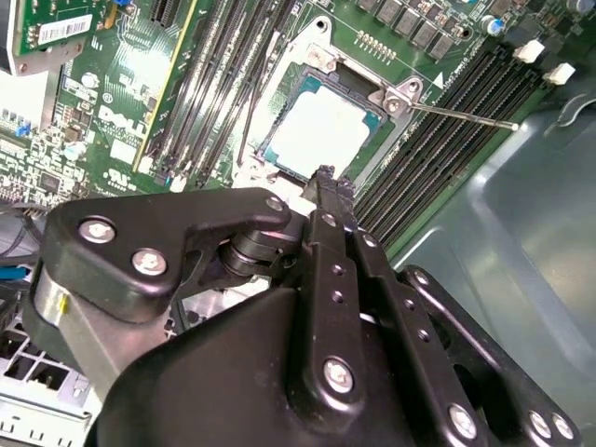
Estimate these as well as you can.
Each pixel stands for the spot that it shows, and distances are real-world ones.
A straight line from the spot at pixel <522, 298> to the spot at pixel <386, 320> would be 0.10 meters long.
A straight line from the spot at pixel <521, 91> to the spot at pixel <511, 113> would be 0.01 meters long.
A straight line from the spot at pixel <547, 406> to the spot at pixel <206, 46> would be 0.19 meters long.
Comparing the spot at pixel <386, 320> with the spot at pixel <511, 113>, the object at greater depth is the spot at pixel <511, 113>.
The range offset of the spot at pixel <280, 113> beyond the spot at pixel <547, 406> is 0.11 meters.
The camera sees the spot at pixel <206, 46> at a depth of 0.18 meters.
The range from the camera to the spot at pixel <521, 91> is 0.19 meters.
